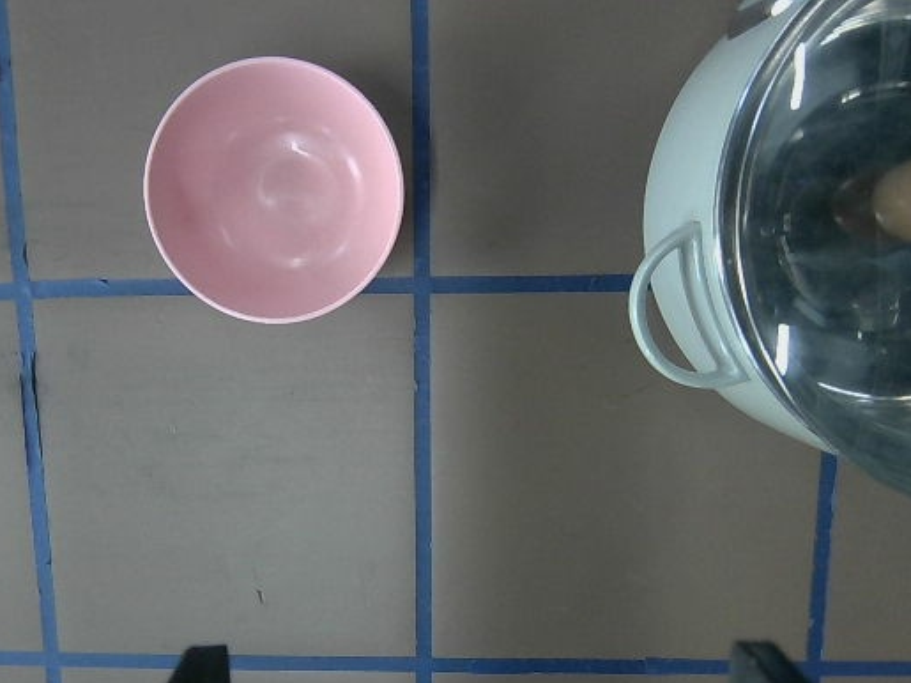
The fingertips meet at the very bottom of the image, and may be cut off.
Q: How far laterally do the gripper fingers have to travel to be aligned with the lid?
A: Right 20.6 centimeters.
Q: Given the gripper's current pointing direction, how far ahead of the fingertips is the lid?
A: 26.6 centimeters.
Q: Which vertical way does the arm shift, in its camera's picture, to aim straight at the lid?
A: Up.
